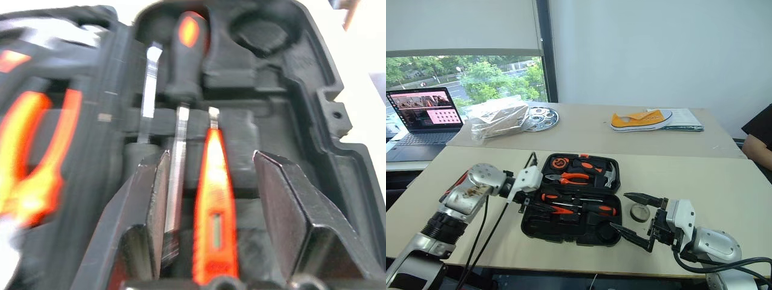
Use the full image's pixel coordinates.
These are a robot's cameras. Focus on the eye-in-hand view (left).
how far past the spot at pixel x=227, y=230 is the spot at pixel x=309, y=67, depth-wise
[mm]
about 60 millimetres
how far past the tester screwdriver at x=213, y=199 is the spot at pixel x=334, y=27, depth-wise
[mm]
about 91 millimetres
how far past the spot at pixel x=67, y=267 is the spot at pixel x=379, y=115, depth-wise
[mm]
about 49 millimetres
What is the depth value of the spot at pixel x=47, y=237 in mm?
about 117 millimetres
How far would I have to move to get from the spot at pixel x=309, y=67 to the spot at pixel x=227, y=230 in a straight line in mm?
about 127 millimetres
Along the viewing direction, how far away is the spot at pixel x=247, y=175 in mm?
about 129 millimetres
